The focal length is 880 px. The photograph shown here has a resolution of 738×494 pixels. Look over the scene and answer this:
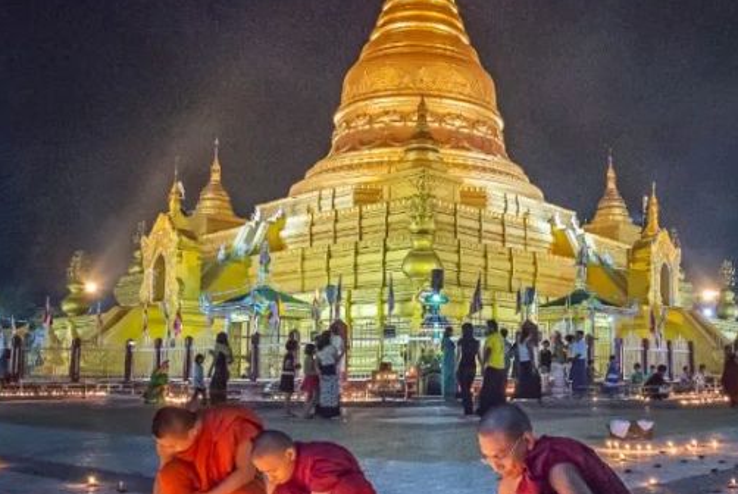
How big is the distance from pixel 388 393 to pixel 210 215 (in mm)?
30169

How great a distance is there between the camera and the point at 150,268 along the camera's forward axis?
4100 centimetres

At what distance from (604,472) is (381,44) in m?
40.6

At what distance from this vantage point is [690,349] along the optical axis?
3347 centimetres

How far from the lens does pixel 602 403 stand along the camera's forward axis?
2167cm

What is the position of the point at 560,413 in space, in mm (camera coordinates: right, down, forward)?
(3860, 3343, 17455)

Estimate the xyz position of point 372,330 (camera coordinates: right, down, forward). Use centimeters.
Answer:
(17, 285, 3042)

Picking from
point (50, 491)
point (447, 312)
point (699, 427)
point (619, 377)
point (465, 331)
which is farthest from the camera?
point (447, 312)

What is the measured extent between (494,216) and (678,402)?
612 inches

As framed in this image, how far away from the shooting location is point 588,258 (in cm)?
4015

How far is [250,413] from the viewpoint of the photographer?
20.2 feet

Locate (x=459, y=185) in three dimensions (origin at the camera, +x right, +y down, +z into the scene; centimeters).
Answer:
(386, -258, 3707)

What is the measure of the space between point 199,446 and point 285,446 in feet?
3.13

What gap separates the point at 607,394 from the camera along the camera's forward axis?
2539cm

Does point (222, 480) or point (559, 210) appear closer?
point (222, 480)

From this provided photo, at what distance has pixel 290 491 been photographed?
5.44 meters

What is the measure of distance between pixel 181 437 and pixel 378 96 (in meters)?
36.9

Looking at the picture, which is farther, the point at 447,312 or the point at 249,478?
the point at 447,312

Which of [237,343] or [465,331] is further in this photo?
[237,343]

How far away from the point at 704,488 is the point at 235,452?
14.6ft

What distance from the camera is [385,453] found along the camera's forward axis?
1064 centimetres

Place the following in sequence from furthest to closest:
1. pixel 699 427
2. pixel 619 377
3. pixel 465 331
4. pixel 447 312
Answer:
1. pixel 447 312
2. pixel 619 377
3. pixel 465 331
4. pixel 699 427

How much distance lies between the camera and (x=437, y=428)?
1425 cm
